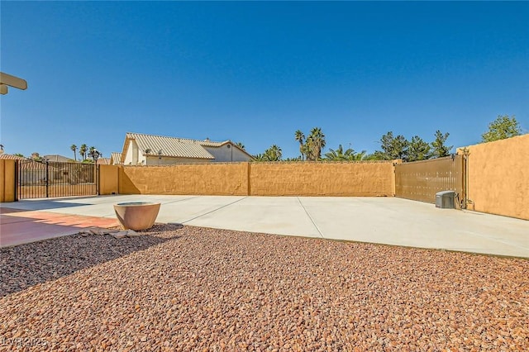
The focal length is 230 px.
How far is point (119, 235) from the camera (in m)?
5.207
